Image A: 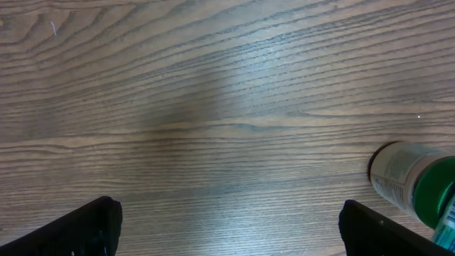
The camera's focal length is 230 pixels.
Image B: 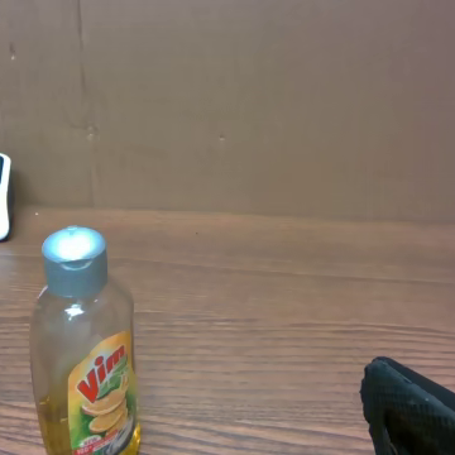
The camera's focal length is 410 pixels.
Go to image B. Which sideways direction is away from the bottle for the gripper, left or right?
Right
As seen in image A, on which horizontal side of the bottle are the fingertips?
Left
